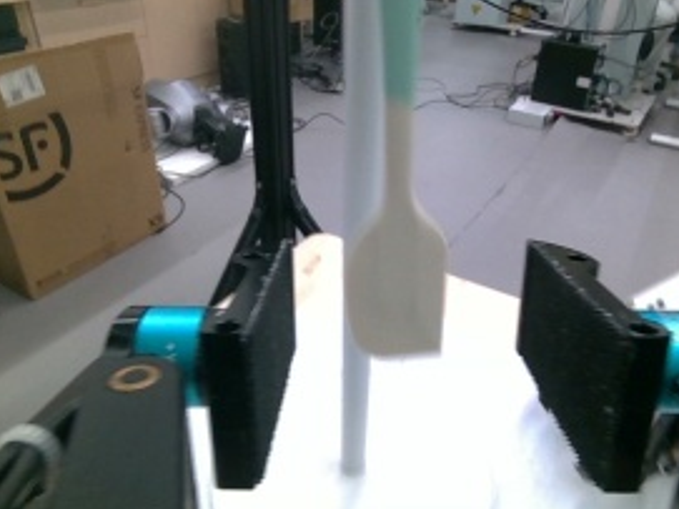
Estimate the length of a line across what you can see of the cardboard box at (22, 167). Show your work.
Physical size: about 65.7 cm
Edges: (2, 56), (45, 293)
Apparent size = sqrt((45 - 2)^2 + (293 - 56)^2) = 241 px
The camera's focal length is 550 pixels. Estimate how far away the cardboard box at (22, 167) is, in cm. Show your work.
Depth = focal length * physical size / apparent size = 550 * 65.7 / 241 = 149.9 cm
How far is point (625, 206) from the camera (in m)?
2.198
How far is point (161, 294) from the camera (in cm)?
160.3
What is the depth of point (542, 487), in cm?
41.8
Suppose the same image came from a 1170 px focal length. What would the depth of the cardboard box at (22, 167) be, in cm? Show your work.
Depth = focal length * physical size / apparent size = 1170 * 65.7 / 241 = 319.0 cm
